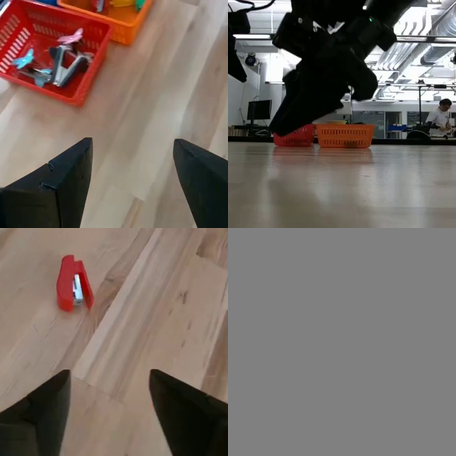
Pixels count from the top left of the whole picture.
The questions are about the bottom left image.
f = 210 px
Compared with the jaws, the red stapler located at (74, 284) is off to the left.
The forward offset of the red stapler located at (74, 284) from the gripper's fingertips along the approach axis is 55 millimetres.
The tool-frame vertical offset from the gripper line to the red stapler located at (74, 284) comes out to 43 millimetres up.
